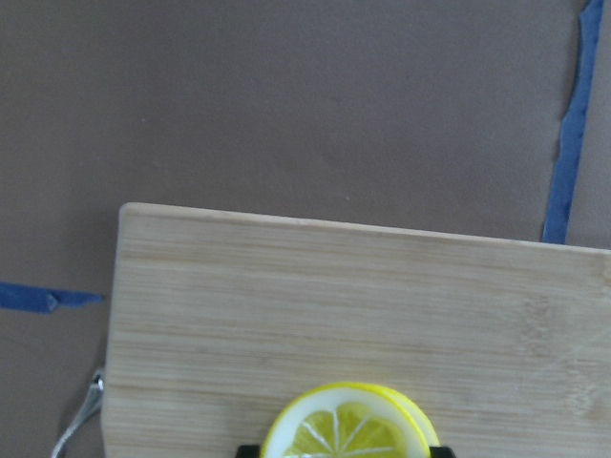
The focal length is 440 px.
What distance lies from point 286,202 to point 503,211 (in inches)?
3.47

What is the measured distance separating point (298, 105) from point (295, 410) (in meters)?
0.112

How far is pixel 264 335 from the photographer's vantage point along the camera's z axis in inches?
6.28

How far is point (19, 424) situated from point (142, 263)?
87 millimetres

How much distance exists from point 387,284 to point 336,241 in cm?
2.4

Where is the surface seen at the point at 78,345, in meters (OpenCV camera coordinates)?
(-0.090, 0.047, 0.174)

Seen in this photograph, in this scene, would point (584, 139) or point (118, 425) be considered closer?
point (118, 425)

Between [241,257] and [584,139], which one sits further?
[584,139]

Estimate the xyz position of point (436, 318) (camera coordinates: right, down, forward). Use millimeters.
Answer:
(48, 33, 163)

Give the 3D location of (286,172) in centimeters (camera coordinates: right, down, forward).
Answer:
(-0.8, -2.2, 17.5)

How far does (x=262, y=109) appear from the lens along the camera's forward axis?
17.4 centimetres

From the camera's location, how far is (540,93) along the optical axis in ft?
0.586

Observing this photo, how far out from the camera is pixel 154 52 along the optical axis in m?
0.171

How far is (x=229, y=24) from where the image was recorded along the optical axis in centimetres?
17.2

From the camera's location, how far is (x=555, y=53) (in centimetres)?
17.8

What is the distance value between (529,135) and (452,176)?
3.6 centimetres

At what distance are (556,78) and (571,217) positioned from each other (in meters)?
0.057

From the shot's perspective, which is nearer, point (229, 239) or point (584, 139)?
point (229, 239)

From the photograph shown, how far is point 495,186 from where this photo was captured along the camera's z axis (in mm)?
179

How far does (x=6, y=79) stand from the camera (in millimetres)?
169

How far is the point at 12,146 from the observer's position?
0.170 meters
